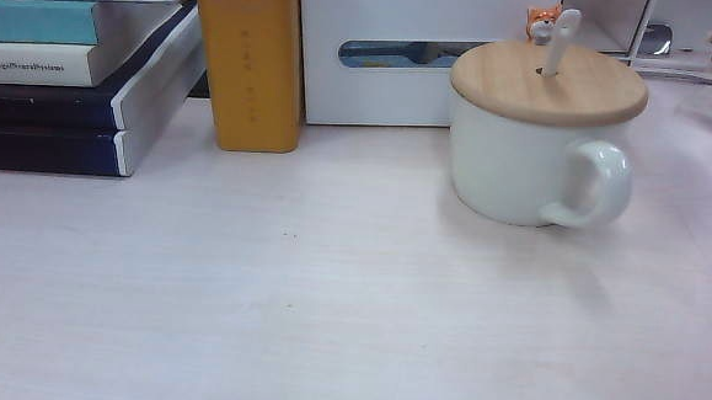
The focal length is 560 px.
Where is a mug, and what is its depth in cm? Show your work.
Position in the image: (509, 164)
Edges: (451, 153), (629, 183)
Apparent size = √((629 − 451)² + (183 − 153)²) = 181 px
Actual size ≈ 10.1 cm
Depth = focal length × actual size ÷ apparent size = 560 × 10.1 ÷ 181 = 31.2 cm
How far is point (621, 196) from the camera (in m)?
0.28
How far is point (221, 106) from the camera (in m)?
0.39
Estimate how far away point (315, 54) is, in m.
0.39
